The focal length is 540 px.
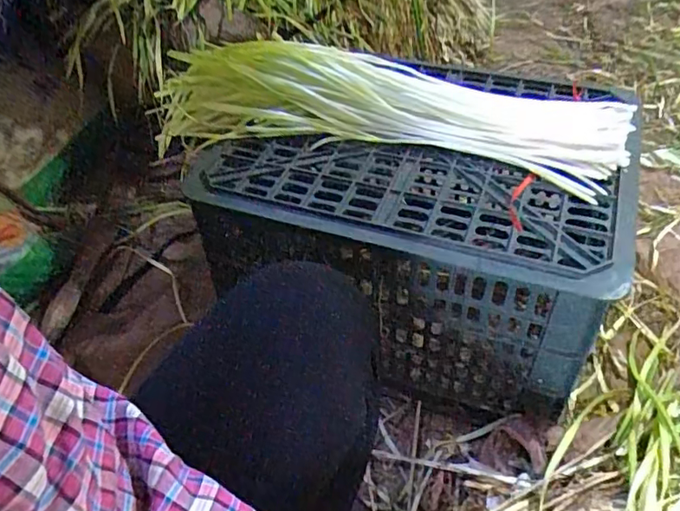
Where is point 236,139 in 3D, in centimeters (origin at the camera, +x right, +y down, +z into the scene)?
(-13.1, -14.7, 69.0)

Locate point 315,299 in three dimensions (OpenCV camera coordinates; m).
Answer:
(-0.032, 0.058, 0.713)

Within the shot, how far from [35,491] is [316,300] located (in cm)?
48.8

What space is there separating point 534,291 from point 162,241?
698 millimetres

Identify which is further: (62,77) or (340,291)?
(62,77)

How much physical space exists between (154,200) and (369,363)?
1.887 feet

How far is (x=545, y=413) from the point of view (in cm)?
65.6

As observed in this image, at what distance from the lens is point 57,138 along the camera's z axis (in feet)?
3.23

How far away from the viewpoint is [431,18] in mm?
1180

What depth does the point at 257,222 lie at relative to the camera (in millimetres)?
627

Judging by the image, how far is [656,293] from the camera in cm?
85.8

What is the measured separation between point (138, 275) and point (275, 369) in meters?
0.32

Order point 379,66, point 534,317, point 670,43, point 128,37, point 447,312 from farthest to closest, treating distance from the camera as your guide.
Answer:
point 670,43 → point 128,37 → point 379,66 → point 447,312 → point 534,317

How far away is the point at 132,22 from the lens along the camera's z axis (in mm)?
858

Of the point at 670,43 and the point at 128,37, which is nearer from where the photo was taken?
the point at 128,37

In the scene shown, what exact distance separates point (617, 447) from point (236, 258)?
1.711 feet

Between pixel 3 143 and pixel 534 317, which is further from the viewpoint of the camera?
pixel 3 143

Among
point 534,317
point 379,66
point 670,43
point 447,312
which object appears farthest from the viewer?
point 670,43

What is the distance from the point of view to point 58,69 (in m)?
0.91

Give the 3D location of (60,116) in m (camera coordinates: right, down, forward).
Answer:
(-0.493, -0.244, 0.962)

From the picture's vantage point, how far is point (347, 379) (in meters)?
0.78

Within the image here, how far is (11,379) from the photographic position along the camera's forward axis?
23.6cm

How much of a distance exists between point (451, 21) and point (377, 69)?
0.63 m
